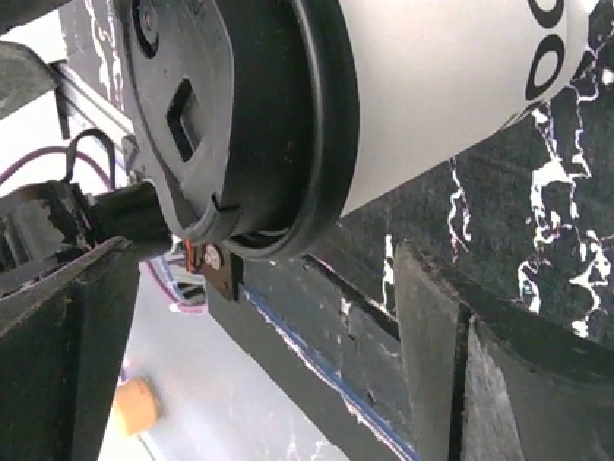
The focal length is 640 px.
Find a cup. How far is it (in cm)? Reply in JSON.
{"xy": [347, 40], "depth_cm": 12.9}
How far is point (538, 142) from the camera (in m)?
0.216
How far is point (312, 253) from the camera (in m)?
0.365
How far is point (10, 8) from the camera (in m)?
0.194
